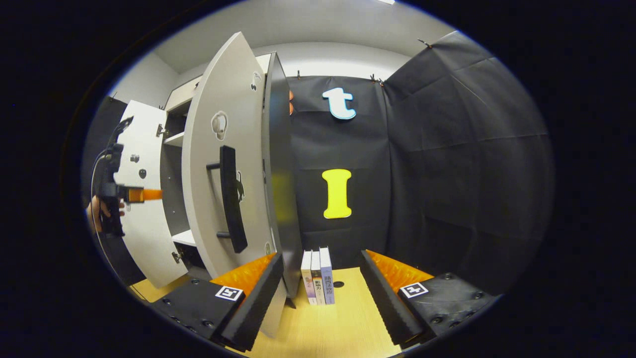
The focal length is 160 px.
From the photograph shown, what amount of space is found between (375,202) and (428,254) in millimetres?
475

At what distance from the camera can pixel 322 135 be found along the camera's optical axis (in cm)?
85.9

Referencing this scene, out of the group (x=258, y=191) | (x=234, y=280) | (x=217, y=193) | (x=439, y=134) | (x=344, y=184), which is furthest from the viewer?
(x=344, y=184)

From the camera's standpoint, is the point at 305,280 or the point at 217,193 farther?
the point at 305,280

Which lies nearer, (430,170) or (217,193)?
(217,193)

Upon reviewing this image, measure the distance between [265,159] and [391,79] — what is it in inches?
40.46

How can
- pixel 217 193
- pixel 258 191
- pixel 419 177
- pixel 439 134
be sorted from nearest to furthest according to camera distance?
pixel 217 193, pixel 258 191, pixel 439 134, pixel 419 177

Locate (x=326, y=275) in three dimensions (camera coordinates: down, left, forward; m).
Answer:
(0.333, -0.024, 0.430)

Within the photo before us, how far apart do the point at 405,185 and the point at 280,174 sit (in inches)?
27.01

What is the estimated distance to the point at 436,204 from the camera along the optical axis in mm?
579

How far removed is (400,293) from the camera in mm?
61

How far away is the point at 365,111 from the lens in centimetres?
89.8

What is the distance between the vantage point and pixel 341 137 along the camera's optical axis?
874 mm

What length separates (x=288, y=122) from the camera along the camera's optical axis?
0.600 m

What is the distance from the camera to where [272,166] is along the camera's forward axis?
1.255ft

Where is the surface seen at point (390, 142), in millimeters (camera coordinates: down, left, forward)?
(-288, -451, 896)

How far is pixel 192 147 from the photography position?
13.1 cm

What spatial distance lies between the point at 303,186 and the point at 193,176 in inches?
27.89

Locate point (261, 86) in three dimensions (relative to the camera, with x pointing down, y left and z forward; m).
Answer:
(-0.306, 0.160, 0.348)

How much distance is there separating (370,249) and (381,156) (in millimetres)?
678

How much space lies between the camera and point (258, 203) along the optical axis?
32.3 centimetres

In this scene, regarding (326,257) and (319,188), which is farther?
(319,188)

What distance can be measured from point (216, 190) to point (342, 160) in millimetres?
760
